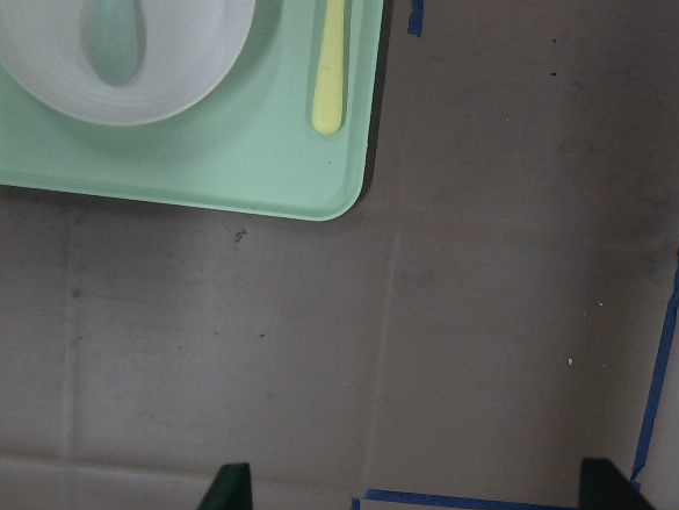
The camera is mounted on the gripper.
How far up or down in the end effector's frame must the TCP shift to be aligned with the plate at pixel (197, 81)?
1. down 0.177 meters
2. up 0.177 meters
2
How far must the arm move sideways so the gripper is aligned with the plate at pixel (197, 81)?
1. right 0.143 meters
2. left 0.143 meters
2
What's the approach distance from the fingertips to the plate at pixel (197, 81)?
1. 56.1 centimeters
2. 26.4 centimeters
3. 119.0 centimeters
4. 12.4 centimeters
2
